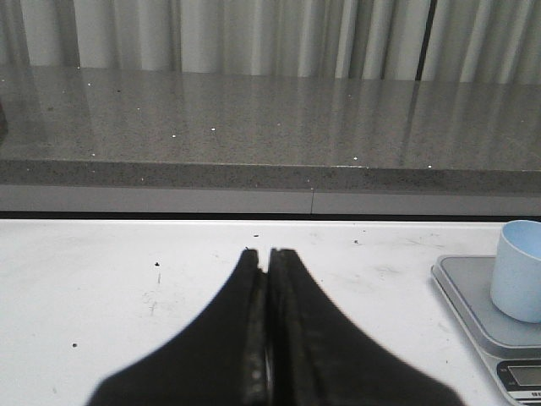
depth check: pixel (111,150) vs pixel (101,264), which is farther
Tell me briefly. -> That would be pixel (111,150).
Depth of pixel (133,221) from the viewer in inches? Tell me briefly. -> About 24.9 in.
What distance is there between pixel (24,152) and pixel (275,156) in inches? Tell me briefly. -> roughly 14.6 in
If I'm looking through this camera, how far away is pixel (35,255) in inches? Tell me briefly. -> The camera is 21.6 in from pixel (35,255).
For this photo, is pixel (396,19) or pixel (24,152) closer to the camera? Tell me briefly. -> Pixel (24,152), by the look of it.
